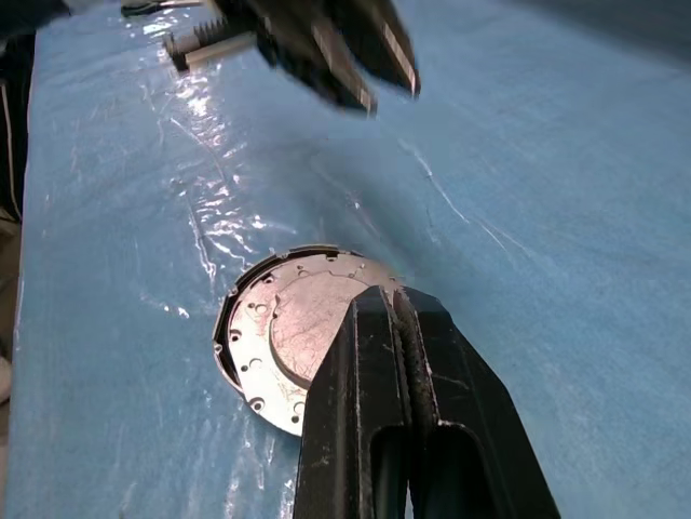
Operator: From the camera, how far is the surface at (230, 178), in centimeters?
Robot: 34.9
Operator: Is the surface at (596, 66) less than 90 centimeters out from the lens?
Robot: yes
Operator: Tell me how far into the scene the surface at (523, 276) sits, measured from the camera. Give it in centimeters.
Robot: 25.0
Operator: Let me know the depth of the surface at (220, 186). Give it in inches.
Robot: 13.6
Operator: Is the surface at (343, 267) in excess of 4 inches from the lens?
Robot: yes
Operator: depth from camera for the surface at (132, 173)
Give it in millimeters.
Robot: 376
